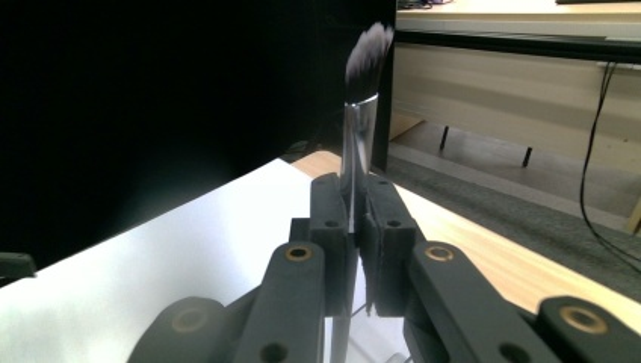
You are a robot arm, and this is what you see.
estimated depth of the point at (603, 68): 1015 mm
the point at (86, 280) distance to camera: 421 mm
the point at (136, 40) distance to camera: 616 mm
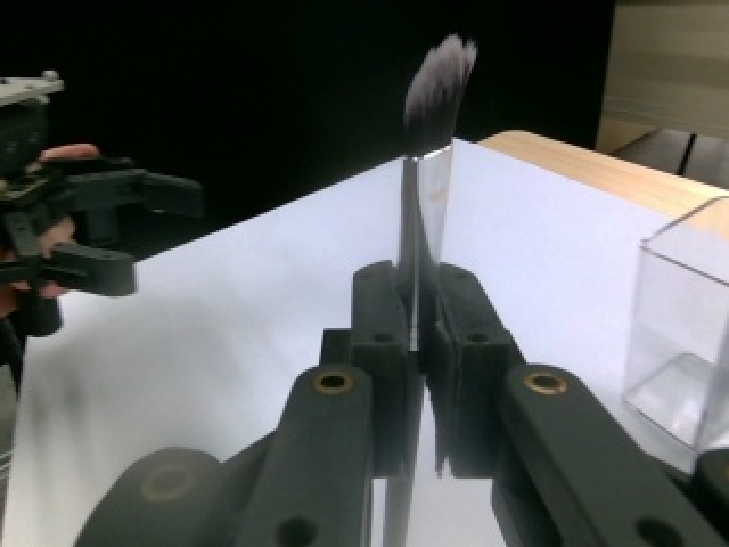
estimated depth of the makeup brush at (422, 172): 85 mm
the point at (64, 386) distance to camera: 371 mm
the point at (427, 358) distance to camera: 92 mm
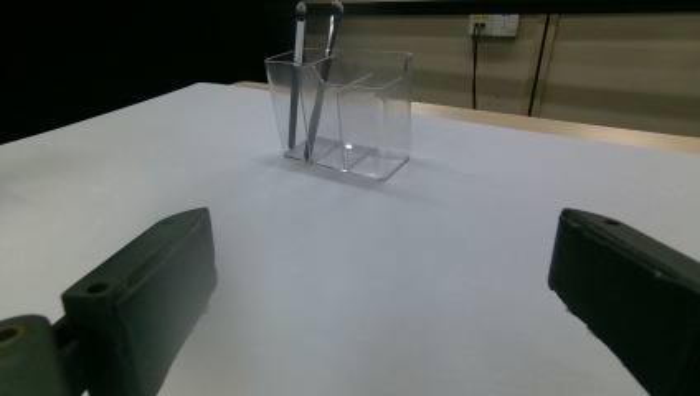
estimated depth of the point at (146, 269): 65 mm
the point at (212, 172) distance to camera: 367 mm
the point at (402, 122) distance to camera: 321 mm
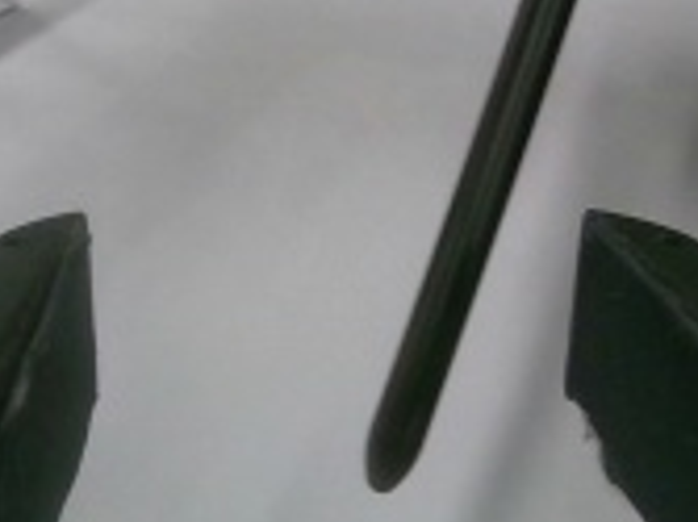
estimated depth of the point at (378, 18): 366 mm
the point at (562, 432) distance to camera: 227 mm
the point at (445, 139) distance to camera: 312 mm
